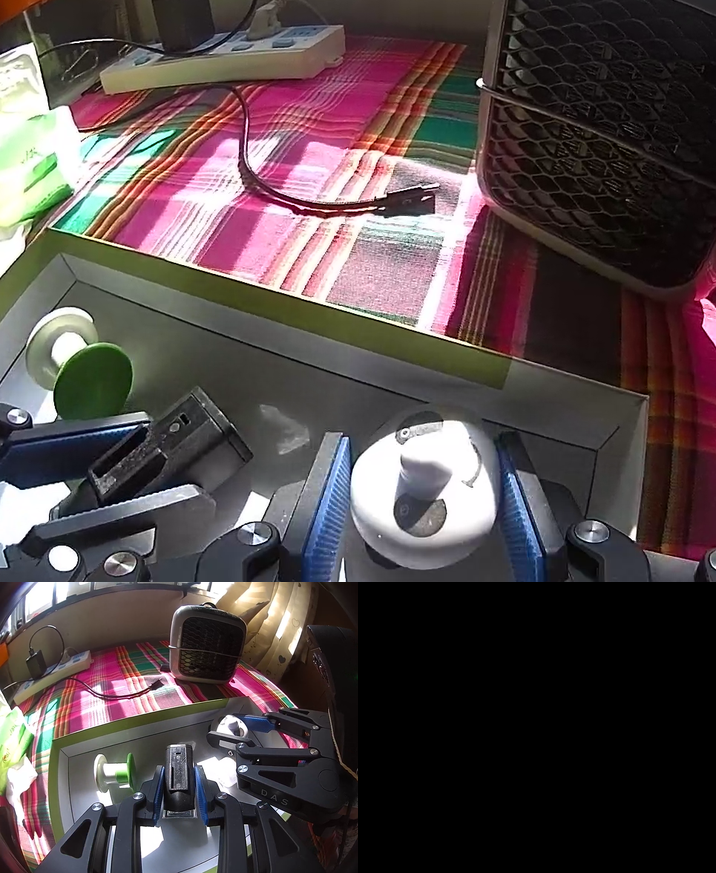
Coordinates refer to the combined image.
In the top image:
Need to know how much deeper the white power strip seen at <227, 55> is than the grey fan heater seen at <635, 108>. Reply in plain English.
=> It's 22.1 cm farther away.
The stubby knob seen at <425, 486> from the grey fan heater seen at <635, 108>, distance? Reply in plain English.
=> About 12.6 cm, straight-line.
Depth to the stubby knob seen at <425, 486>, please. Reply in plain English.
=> I'd estimate 9.5 cm.
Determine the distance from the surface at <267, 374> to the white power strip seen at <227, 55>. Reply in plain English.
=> My estimate is 30.2 cm.
